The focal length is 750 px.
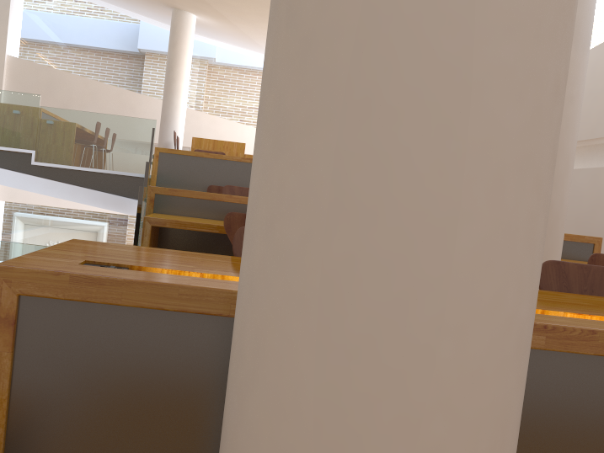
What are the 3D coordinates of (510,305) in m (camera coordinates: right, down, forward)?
(0.26, 0.10, 0.96)

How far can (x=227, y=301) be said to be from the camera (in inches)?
52.4

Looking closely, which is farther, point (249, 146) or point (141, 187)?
point (249, 146)

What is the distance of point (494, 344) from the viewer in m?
0.95

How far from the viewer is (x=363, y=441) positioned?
3.00ft

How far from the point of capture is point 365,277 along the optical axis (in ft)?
2.99

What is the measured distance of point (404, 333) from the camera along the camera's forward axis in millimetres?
908

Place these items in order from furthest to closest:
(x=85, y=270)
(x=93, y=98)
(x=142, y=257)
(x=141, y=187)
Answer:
(x=93, y=98) > (x=141, y=187) > (x=142, y=257) > (x=85, y=270)

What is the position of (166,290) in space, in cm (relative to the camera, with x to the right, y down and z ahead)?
(-24, 11, 132)

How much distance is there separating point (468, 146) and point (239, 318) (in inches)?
15.4

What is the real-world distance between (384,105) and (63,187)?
986 centimetres

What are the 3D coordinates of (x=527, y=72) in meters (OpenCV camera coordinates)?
(0.27, -0.19, 0.94)

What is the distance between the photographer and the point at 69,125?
10.1 meters

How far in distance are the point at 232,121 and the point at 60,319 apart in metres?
13.7

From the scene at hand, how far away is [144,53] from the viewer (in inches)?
582

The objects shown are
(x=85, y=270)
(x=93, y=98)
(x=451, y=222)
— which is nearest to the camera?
(x=451, y=222)

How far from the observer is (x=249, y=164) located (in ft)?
25.9

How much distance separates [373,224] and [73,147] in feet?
32.3

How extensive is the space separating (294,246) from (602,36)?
698 cm

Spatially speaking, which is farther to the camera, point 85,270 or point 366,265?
point 85,270

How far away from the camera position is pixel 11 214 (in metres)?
14.6

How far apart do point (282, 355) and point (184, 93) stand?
1235 cm
